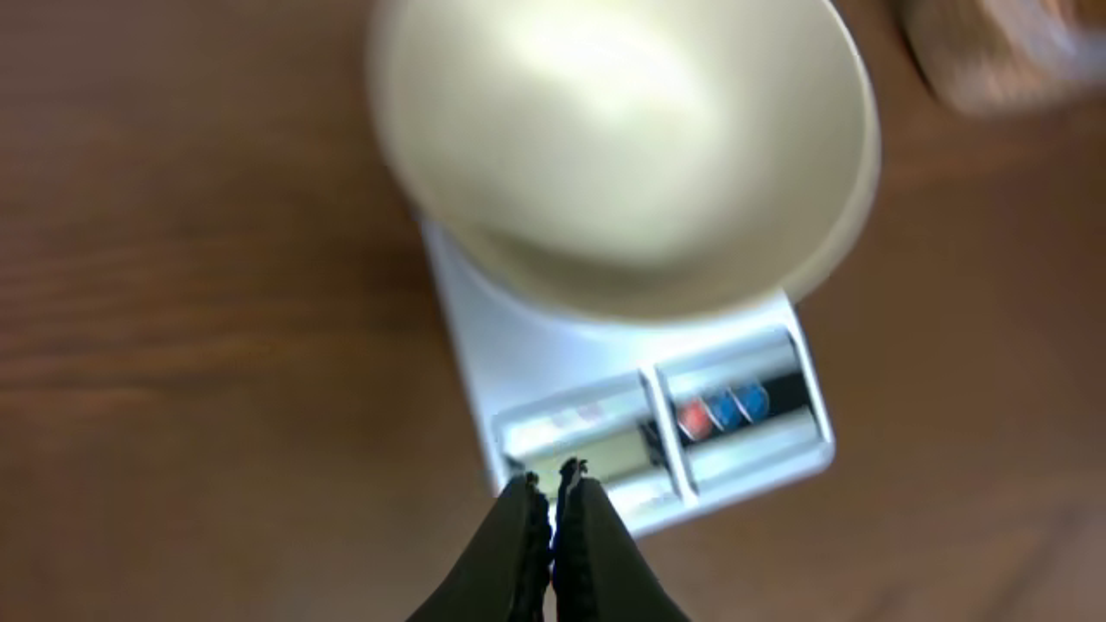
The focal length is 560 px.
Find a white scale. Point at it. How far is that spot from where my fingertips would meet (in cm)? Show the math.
Where the fingertips would meet: at (552, 510), depth ~ 9.5 cm
White scale: at (597, 391), depth ~ 23.6 cm
Forward = object depth - fingertip depth = 23.6 - 9.5 = 14.1 cm
Right of the fingertips ~ 1.7 cm
Down from the fingertips ~ 0.0 cm
Total distance = sqrt(forward**2 + right**2 + down**2) = sqrt(14.1**2 + 1.7**2 + 0.0**2) = 14.2 cm
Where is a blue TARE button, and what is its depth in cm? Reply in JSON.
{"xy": [750, 396], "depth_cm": 24.8}
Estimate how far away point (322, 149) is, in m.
0.267
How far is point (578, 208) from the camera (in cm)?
24.0
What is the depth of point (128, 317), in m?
0.236
